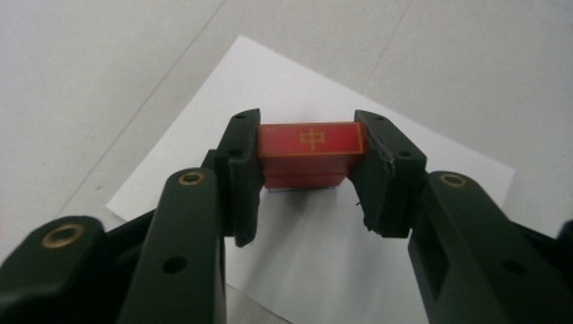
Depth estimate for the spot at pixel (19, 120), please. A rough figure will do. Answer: It's roughly 141 millimetres from the lens.
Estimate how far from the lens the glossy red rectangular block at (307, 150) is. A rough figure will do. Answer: The camera is 80 millimetres from the glossy red rectangular block at (307, 150).
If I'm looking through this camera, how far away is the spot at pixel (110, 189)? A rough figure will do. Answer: Somewhere near 131 millimetres.
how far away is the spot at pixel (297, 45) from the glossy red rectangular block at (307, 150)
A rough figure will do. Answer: Best guess: 94 millimetres.
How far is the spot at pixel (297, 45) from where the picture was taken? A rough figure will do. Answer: 154 millimetres, roughly.
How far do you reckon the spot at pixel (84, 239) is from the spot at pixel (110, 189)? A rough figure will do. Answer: My estimate is 85 millimetres.
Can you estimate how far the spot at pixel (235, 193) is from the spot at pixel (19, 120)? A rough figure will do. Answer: approx 136 millimetres
